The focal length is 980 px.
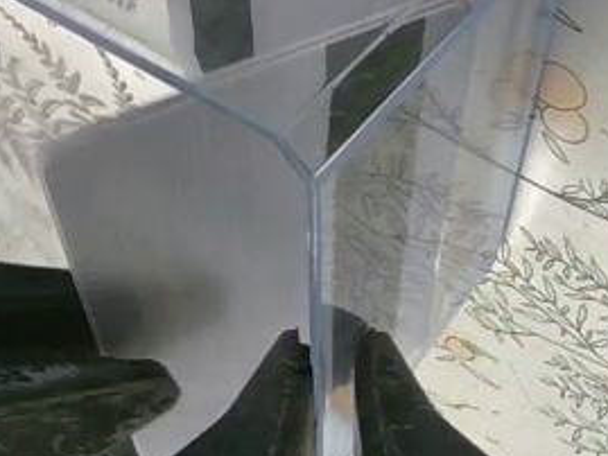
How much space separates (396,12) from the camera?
0.127 metres

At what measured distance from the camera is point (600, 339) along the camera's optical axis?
19.8cm

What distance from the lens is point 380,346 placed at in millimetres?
136

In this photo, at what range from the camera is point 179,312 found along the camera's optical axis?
5.58 inches

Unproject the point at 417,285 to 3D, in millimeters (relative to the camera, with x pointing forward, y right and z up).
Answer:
(172, 20, -10)

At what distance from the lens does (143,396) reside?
133 mm

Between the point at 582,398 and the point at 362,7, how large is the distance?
12.1cm

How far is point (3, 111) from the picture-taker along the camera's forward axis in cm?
32.4

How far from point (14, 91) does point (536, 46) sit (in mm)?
200

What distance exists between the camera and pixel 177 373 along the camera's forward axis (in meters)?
0.146

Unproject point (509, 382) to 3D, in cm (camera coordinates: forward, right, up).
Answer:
(23.2, 4.9, -3.7)

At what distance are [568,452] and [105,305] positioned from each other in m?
0.141

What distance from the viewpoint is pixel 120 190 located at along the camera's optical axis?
13.5 centimetres

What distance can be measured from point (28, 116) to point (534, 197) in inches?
7.31

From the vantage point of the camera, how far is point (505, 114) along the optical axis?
157 millimetres

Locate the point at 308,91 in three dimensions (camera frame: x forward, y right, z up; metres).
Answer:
(0.130, 0.001, 0.018)
